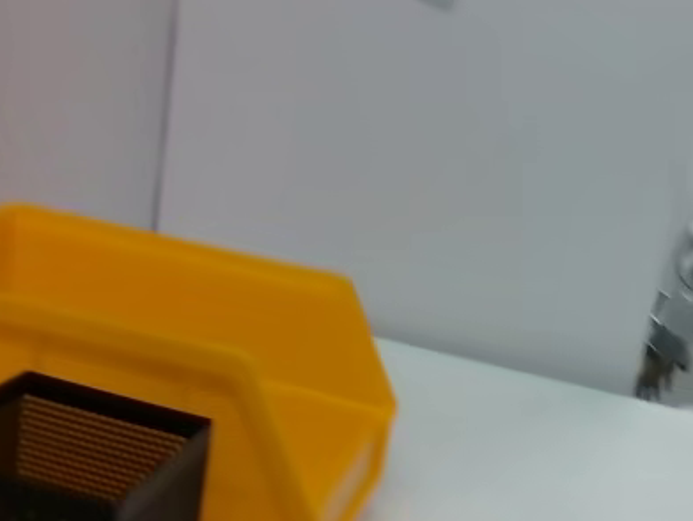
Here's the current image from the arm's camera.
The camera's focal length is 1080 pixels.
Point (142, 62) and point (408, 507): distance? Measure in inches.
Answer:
The distance is about 16.4 inches.
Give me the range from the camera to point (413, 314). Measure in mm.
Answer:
Roughly 850 millimeters.
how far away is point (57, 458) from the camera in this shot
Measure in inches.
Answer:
It's roughly 15.0 inches from the lens.
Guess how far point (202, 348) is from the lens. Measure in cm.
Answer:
Maybe 39.8 centimeters.
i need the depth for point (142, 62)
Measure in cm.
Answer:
The camera is 81.6 centimeters from point (142, 62).
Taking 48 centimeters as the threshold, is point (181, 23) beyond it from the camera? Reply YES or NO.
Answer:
YES
